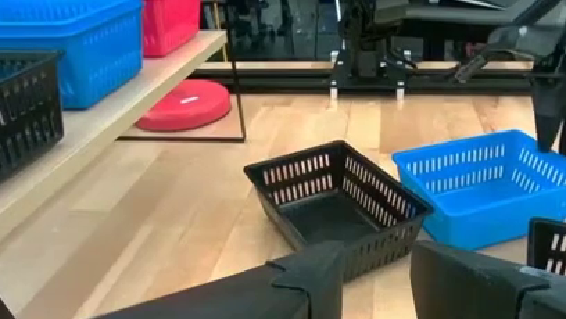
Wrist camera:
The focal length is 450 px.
nearer item, the point at <85, 138> vs the point at <212, 200>: the point at <85, 138>
measured distance the point at <476, 300> to the loose black basket at <333, 204>: 449mm
spatial distance the point at <156, 85> to the point at <212, 200>: 172mm
the point at <83, 31>–the point at <150, 183> distance: 279mm
